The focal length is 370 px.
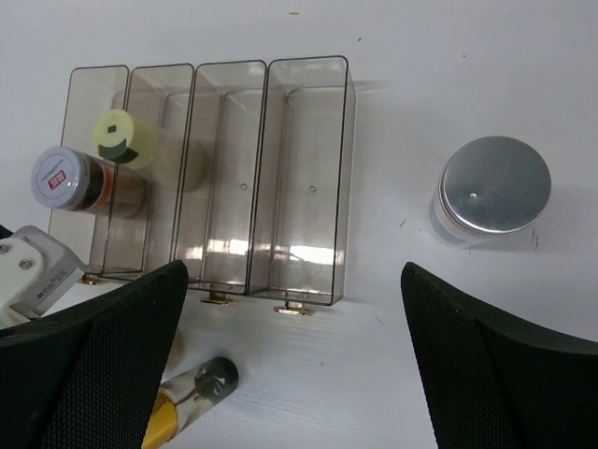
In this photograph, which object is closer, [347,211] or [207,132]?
[347,211]

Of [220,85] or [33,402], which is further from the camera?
[220,85]

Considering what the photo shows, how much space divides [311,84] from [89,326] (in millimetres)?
362

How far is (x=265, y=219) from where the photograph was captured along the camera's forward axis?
1.307ft

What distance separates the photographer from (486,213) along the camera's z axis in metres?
0.207

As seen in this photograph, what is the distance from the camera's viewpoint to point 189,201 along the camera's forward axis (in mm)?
425

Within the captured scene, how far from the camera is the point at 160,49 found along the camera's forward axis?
18.08 inches

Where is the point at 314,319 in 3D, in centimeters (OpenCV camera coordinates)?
(0.7, 9.9, 37.3)

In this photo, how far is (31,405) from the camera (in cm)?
6.7

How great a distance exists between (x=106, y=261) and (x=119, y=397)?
395 mm

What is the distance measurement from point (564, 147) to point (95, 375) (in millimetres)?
394

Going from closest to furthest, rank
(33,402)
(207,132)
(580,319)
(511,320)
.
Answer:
(33,402)
(511,320)
(580,319)
(207,132)

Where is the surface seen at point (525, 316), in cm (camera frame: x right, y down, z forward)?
(19.6, 8.5, 32.6)

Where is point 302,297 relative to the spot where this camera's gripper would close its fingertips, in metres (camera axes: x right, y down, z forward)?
(0.001, 0.057, 0.216)

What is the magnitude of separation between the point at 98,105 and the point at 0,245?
33.3cm

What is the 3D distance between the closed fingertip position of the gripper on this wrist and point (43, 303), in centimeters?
16.4

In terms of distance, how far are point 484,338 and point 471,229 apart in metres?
0.148

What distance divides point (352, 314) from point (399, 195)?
12.7 cm

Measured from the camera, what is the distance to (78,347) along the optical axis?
0.261 ft

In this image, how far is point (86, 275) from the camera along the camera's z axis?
40.1cm

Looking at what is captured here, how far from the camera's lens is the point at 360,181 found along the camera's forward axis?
37.8 centimetres

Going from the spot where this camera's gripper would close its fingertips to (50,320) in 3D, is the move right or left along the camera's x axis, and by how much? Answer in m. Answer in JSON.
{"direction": "left", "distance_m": 0.056}

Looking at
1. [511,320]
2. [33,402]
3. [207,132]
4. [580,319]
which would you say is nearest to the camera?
[33,402]

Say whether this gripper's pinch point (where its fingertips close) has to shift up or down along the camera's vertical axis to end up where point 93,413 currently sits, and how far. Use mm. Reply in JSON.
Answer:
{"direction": "down", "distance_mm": 26}

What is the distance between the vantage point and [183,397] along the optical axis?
0.967 feet

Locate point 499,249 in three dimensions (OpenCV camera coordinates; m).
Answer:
(0.178, 0.025, 0.338)

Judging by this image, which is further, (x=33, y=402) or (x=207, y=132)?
(x=207, y=132)
